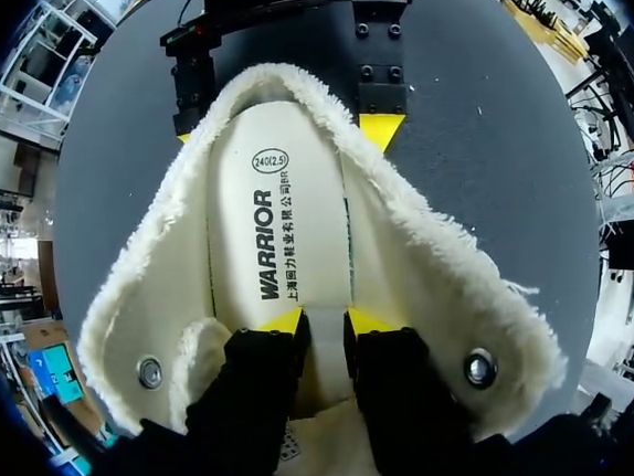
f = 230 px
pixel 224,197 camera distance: 10.2 centimetres
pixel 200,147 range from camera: 8.4 centimetres
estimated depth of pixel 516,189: 10.7 centimetres
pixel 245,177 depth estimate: 10.1 centimetres
